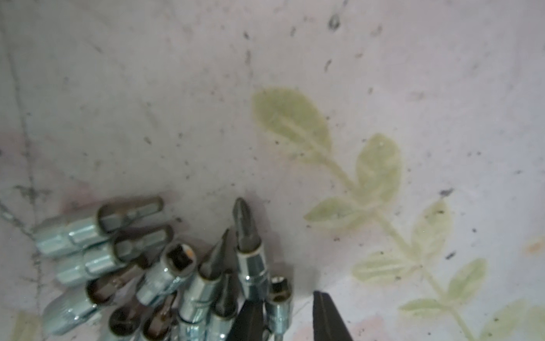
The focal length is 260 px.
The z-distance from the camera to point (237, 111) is 7 centimeters.
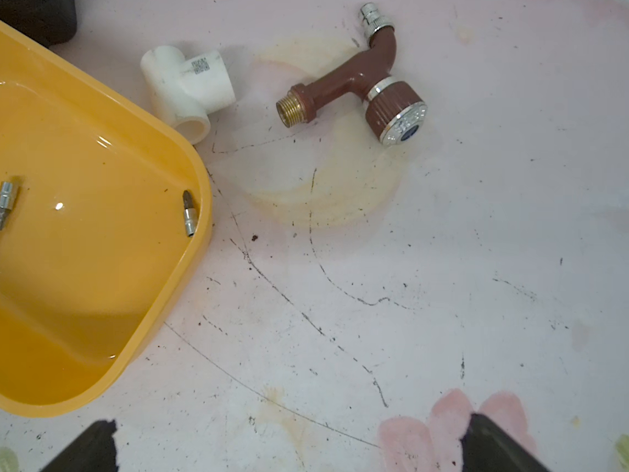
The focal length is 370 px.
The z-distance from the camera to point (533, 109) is 31 centimeters.
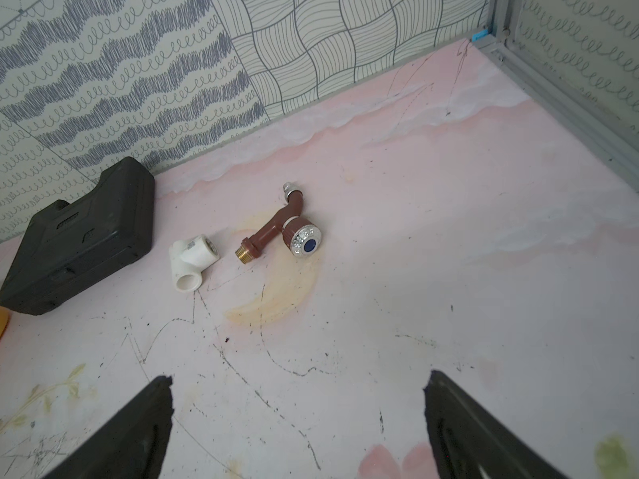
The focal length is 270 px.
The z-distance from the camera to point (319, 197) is 35 centimeters.
